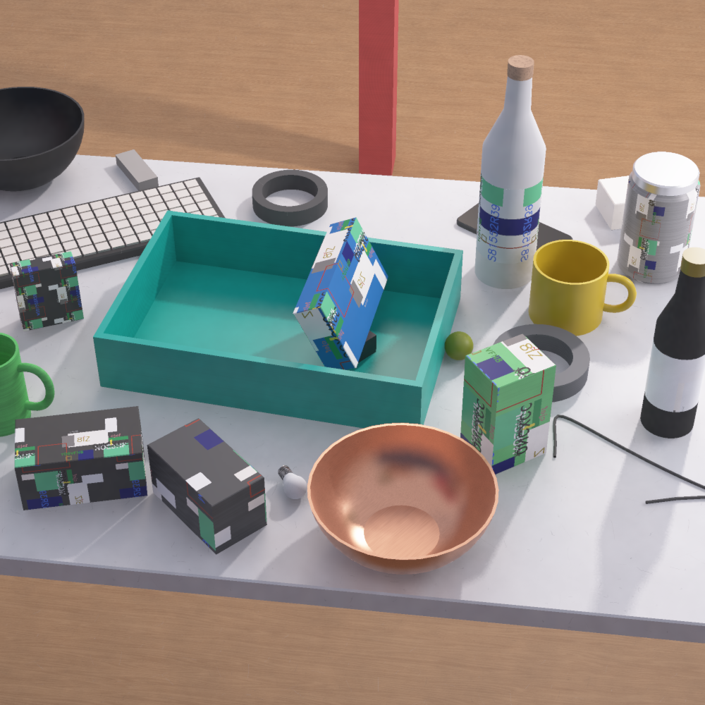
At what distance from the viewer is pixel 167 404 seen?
1.68 metres

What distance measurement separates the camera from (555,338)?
1730mm

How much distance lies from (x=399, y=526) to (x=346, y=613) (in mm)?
798

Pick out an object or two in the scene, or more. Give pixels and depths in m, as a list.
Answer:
- keyboard (100, 226): 1.925 m

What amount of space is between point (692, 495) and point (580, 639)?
0.74 meters

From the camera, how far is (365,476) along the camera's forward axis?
155.1 centimetres

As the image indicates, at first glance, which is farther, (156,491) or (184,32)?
(184,32)

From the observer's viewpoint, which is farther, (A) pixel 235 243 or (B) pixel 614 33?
(B) pixel 614 33

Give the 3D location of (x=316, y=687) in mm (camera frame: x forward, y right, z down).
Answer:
(2177, -53, 501)

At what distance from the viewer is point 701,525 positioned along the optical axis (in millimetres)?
1529

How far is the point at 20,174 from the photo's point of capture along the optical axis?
1944 millimetres

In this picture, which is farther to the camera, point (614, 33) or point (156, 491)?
point (614, 33)

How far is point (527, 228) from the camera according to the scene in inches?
70.41

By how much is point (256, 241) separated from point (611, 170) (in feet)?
5.28

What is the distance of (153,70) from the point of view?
3.61 metres

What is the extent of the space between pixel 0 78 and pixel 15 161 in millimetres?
1762

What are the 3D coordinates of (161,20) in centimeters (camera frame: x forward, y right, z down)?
(381.3, -50.1, -86.8)

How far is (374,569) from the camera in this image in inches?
56.77
